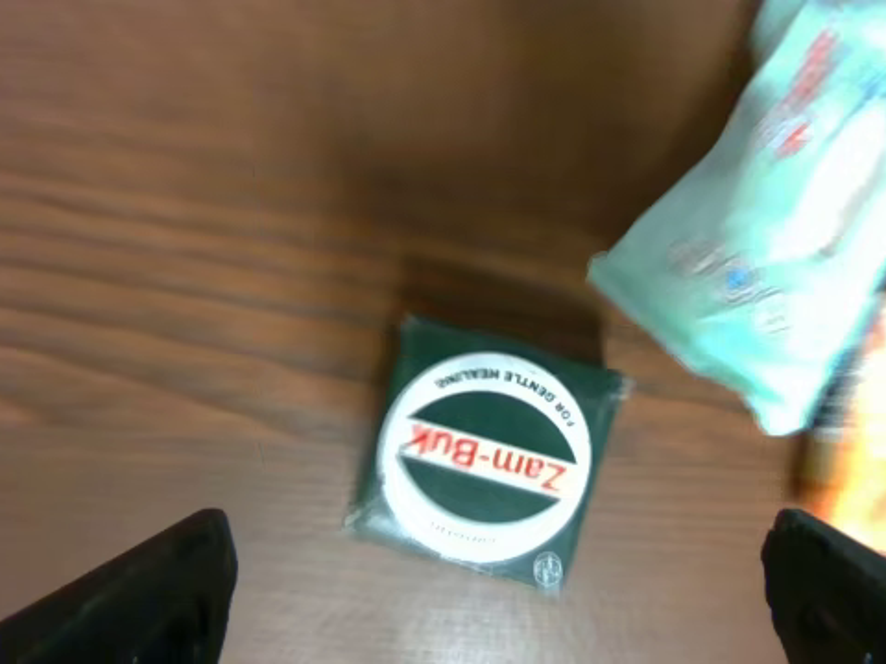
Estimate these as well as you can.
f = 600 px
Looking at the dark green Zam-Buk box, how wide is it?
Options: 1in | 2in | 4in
2in
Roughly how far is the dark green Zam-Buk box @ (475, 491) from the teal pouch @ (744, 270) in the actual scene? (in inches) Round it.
4in
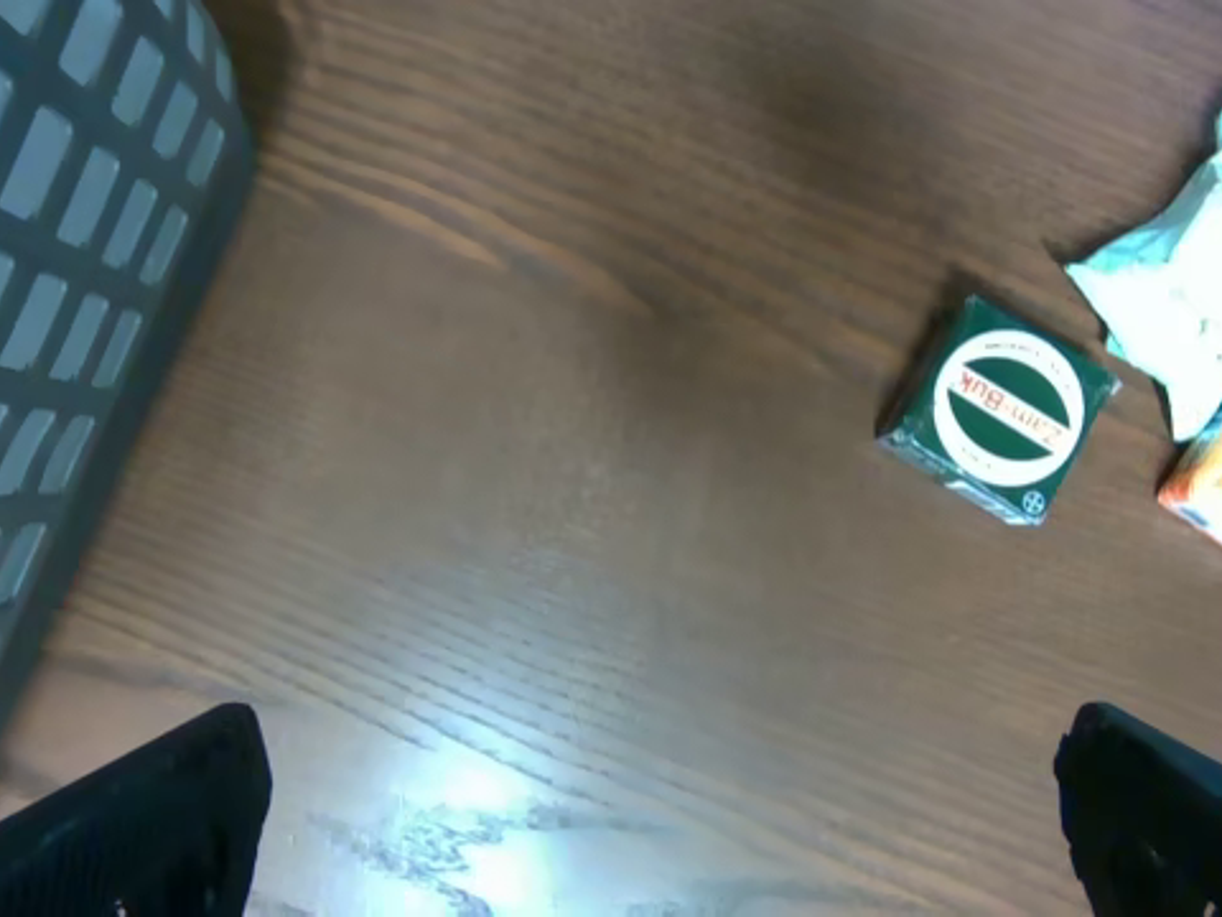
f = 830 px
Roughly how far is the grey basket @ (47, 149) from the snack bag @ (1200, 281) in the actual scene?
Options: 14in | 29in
14in
